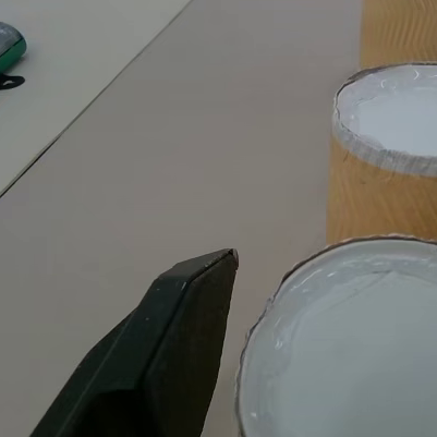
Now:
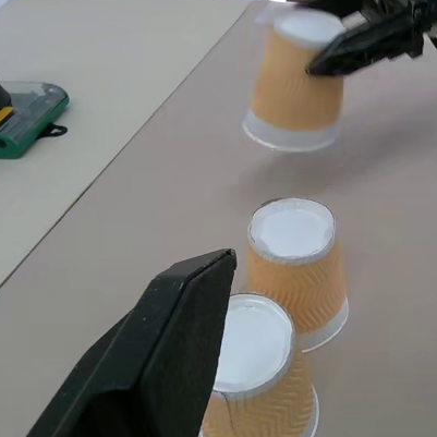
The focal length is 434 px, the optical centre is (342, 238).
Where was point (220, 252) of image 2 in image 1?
on the gripper
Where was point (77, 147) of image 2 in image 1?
[37, 98]
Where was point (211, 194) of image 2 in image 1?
[233, 135]
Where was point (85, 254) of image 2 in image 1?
[44, 233]
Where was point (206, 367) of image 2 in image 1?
on the gripper
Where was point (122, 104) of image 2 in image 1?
[99, 46]
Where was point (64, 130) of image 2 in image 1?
[20, 80]
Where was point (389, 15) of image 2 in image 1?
out of view
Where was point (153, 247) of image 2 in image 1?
[151, 214]
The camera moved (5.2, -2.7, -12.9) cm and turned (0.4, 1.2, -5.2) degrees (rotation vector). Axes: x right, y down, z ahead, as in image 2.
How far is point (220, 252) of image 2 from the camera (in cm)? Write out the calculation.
In image 1: it moves with the camera, so can't triangulate
Depth by eye: about 9.6 cm
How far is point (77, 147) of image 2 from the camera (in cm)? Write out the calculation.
In image 1: (37, 98)
Lens distortion: too large to triangulate
Depth by eye: about 43.2 cm
